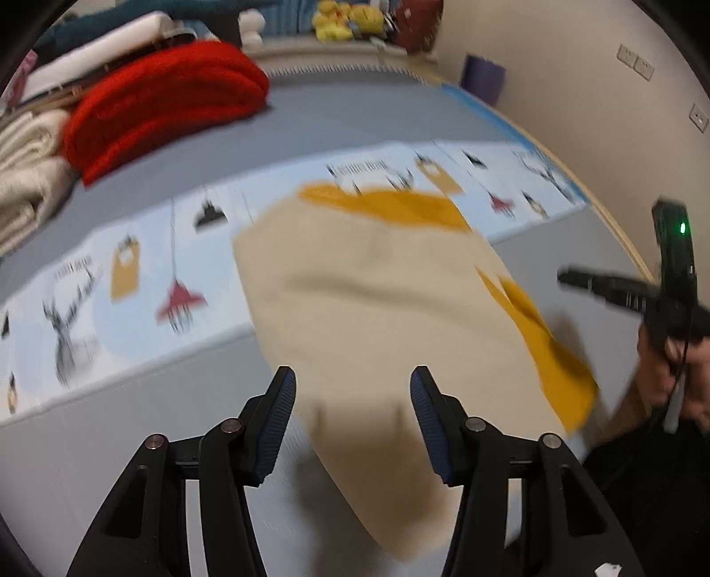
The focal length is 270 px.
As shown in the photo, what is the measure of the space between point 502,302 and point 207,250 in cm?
40.3

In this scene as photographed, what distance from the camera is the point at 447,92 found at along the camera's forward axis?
2.811ft

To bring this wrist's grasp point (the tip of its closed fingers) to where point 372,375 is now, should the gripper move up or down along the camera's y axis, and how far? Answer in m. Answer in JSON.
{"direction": "down", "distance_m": 0.027}

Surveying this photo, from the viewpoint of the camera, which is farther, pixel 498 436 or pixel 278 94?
pixel 278 94

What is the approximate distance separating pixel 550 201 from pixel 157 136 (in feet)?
3.368

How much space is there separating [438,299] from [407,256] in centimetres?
5.7

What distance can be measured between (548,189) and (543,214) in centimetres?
16.4

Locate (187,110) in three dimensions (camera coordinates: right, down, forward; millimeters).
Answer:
(-407, -468, 451)

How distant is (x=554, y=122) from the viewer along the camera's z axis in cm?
77.8

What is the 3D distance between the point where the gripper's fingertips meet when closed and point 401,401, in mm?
98

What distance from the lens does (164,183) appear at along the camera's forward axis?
1.399ft

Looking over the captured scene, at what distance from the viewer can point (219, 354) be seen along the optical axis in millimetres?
286

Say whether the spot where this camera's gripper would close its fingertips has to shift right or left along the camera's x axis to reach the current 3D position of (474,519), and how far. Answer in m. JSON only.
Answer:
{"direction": "right", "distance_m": 0.027}

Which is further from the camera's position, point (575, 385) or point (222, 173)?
point (222, 173)

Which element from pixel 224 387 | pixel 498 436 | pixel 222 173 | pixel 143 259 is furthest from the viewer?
pixel 222 173

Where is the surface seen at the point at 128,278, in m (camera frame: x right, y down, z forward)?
(-0.348, -0.035, 0.316)

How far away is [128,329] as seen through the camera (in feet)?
0.919

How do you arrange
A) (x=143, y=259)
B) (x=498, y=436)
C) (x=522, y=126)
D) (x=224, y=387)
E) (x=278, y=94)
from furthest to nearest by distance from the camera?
(x=522, y=126) → (x=278, y=94) → (x=143, y=259) → (x=224, y=387) → (x=498, y=436)

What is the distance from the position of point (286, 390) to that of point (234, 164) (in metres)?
0.524

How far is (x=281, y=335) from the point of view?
0.789 ft

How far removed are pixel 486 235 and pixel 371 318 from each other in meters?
0.320

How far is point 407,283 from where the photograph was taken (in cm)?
26.2

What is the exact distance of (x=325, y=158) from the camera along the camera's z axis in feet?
1.621

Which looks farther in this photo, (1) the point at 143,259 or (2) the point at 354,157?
(2) the point at 354,157

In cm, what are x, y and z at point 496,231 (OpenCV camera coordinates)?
(26.7, -12.9, 44.5)

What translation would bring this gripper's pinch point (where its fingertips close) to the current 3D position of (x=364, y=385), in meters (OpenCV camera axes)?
(0.009, 0.035, 0.086)

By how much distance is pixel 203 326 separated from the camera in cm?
30.0
